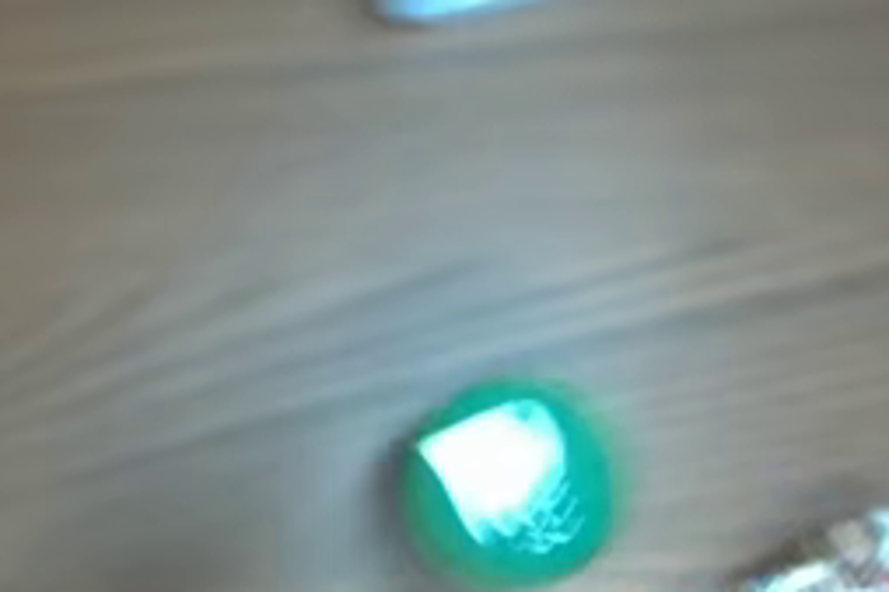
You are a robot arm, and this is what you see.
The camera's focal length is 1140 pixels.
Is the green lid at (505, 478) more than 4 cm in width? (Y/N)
Y
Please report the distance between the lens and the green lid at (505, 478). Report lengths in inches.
Roughly 14.0 in
